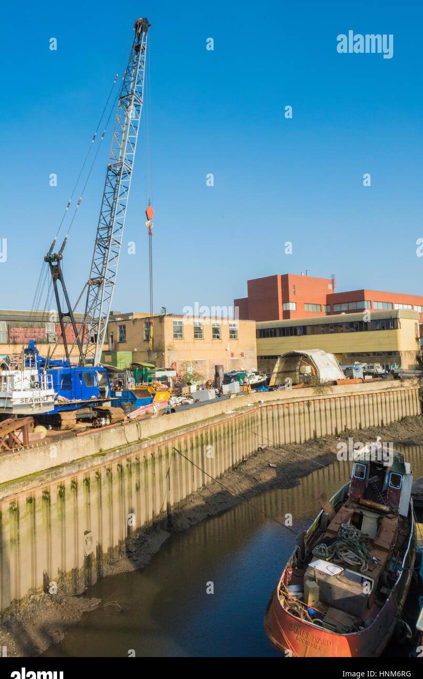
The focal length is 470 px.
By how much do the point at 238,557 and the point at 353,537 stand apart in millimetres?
5722

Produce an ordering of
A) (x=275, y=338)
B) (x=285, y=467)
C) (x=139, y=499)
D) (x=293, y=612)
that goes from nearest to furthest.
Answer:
1. (x=293, y=612)
2. (x=139, y=499)
3. (x=285, y=467)
4. (x=275, y=338)

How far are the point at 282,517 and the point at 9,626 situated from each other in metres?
13.1

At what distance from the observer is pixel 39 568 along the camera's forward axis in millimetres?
13853

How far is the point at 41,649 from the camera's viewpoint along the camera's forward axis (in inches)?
472

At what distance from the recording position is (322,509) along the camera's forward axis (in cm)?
1571

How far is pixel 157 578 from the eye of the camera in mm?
16127

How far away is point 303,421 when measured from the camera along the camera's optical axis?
3715cm

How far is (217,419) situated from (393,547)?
14290 millimetres

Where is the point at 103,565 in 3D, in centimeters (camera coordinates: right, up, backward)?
(-375, -787, -1617)

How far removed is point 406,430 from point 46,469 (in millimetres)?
35103

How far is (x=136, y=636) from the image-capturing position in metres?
13.0

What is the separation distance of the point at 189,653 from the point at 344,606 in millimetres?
4414

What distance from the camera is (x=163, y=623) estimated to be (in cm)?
1364

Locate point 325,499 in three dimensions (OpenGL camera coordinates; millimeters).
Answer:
(3785, -5335, -15443)

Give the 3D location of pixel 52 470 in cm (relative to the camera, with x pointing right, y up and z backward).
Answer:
(-518, -427, -1510)

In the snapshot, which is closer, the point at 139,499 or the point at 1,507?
the point at 1,507

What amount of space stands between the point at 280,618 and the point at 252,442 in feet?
67.6

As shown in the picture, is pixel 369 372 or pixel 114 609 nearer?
pixel 114 609

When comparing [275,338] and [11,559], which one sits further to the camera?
[275,338]

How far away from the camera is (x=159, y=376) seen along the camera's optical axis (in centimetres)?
4411

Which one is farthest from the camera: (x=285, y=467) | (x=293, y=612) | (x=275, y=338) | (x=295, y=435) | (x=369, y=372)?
(x=275, y=338)

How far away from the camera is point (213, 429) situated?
86.4 feet
